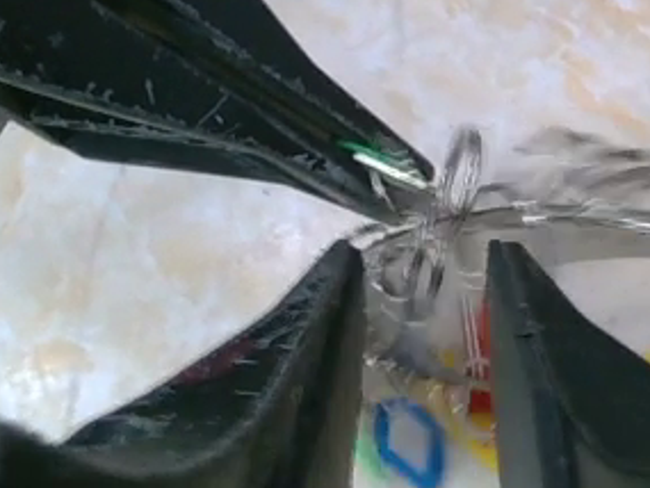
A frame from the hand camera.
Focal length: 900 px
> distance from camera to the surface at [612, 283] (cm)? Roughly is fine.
30 cm
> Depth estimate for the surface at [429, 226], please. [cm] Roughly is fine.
19 cm
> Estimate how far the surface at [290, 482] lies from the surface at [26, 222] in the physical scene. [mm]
312 mm
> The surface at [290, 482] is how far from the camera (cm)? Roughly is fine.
7 cm
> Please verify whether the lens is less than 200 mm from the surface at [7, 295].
no
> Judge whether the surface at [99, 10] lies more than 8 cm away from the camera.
yes
